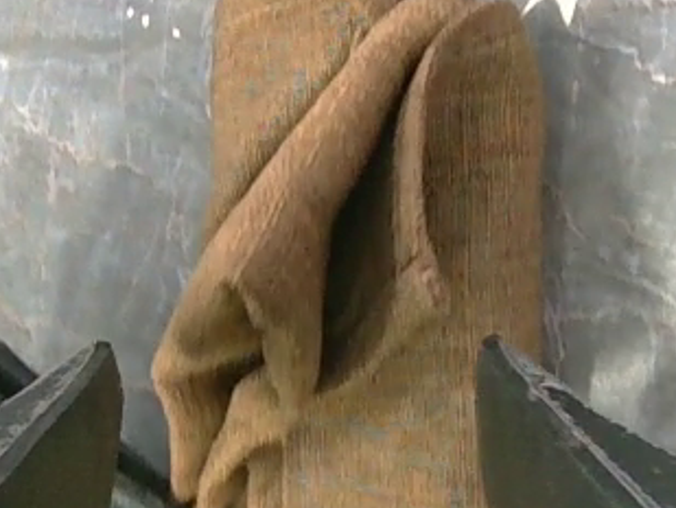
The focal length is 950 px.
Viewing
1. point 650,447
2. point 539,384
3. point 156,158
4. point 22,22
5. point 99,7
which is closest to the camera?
point 650,447

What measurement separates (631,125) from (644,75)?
0.033ft

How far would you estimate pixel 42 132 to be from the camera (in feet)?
0.946

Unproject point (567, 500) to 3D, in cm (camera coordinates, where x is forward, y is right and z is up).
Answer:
(9.8, 2.4, -2.5)

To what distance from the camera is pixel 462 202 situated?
0.179 m

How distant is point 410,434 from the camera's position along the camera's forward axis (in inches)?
7.31

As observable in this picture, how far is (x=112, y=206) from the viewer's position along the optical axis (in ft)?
0.876

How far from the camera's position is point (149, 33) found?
26.6 cm

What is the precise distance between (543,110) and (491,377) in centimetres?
7.8

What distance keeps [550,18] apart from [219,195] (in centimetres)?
8.1

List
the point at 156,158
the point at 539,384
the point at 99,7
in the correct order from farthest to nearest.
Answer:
the point at 99,7
the point at 156,158
the point at 539,384

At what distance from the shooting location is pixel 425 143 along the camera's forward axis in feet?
0.582

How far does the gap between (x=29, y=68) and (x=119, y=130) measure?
0.162 ft

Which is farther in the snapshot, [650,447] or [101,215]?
[101,215]

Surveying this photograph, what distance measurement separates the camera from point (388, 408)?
0.187 metres

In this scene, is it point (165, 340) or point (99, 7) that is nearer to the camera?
point (165, 340)

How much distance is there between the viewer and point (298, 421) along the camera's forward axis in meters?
0.190

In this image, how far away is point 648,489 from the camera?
9.0 cm

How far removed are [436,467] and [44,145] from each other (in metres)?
0.167

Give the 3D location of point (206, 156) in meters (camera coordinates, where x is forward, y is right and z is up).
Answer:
(0.249, -0.035, 0.026)

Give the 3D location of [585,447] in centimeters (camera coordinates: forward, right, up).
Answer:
(10.1, 2.6, -2.0)

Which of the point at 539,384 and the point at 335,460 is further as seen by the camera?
the point at 335,460

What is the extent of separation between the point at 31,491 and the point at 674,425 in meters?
0.122
